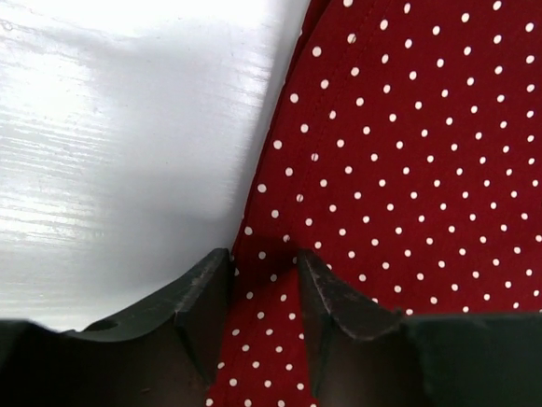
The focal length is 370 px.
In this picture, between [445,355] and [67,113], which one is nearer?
[445,355]

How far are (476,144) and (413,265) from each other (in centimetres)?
5.6

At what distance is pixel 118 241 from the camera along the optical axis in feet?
0.448

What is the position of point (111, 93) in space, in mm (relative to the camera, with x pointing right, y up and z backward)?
(-53, 36, -122)

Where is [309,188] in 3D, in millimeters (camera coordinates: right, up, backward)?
(15, 6, -140)

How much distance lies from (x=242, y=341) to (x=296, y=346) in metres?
0.023

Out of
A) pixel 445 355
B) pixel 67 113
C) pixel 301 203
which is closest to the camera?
pixel 445 355

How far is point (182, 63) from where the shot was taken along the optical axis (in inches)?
4.91

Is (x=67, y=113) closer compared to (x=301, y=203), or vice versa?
(x=67, y=113)

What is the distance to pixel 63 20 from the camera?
0.112 metres

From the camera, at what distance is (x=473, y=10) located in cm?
13.3

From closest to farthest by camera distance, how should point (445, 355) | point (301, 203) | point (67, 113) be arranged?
point (445, 355), point (67, 113), point (301, 203)

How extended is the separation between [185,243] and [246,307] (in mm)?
36

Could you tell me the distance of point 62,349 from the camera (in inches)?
1.70

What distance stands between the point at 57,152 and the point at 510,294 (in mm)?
199

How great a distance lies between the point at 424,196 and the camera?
5.82 inches

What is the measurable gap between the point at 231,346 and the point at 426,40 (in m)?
0.141

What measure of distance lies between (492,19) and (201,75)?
108mm

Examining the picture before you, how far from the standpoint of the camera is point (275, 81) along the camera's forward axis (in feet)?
0.444

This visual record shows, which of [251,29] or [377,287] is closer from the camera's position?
[251,29]

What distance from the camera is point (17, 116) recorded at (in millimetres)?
116

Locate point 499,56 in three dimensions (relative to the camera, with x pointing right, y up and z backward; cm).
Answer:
(8.7, 5.6, -13.8)

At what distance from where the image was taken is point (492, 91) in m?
0.141
